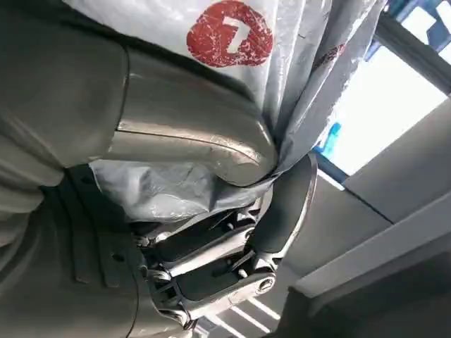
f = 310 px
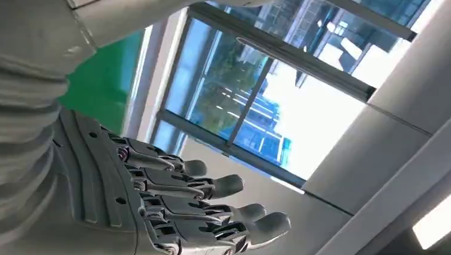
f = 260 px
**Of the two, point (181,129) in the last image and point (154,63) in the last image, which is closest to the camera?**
Point (154,63) in the last image.

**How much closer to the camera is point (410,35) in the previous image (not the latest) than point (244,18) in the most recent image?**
1.5 ft.

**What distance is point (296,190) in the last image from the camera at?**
11.1 ft.

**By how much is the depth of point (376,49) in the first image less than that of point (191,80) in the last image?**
2.5 ft.

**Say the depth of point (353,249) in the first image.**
12.0 ft.

